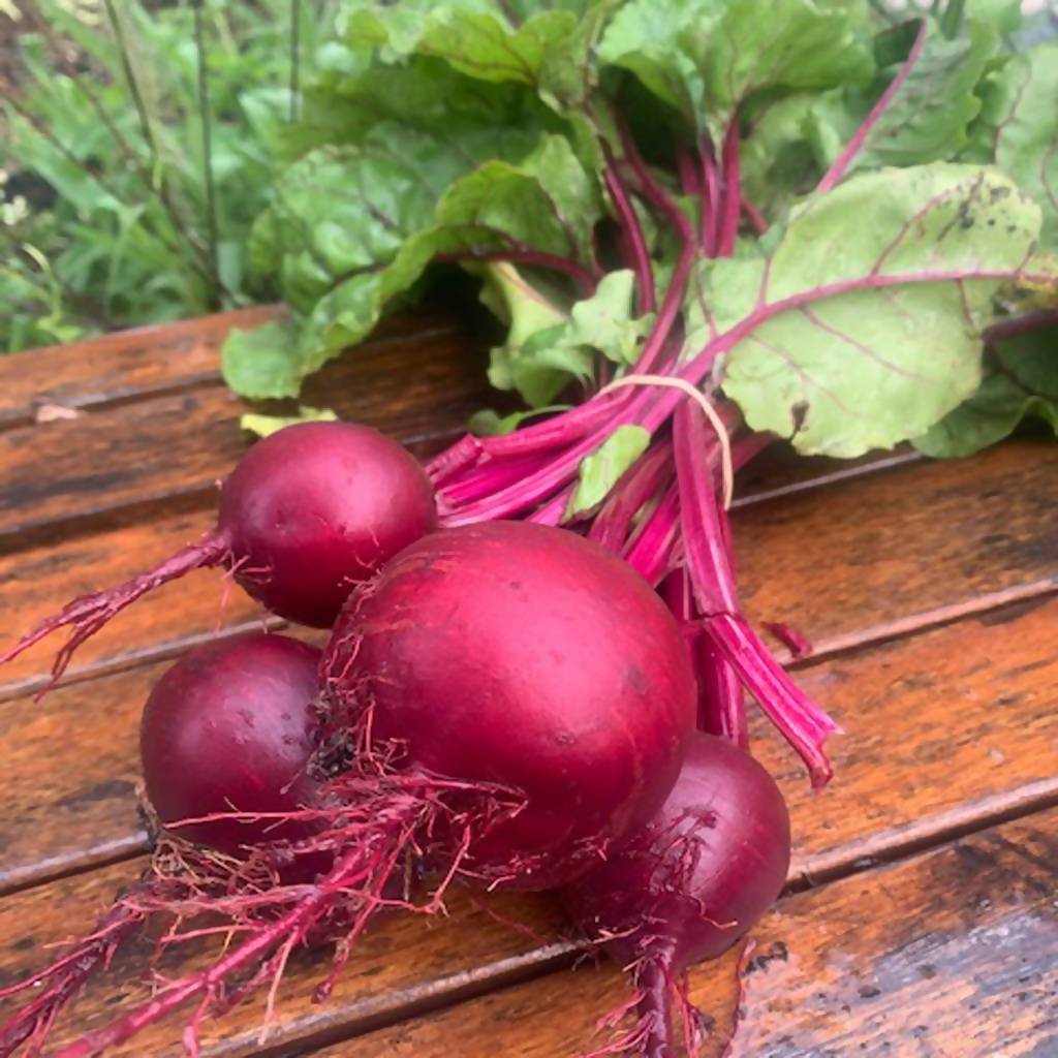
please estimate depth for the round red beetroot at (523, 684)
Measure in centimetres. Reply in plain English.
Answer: The round red beetroot at (523, 684) appears at a camera distance of 37.9 centimetres.
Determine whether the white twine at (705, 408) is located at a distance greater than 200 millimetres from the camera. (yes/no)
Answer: yes
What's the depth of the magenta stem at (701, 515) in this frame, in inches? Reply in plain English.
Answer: From the viewpoint of this photo, the magenta stem at (701, 515) is 18.5 inches away.
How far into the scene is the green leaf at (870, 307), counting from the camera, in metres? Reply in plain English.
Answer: The camera sees the green leaf at (870, 307) at a depth of 0.507 metres.
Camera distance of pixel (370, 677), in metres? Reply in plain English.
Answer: Pixel (370, 677) lies at roughly 0.384 metres from the camera.
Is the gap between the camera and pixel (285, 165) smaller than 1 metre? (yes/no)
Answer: yes
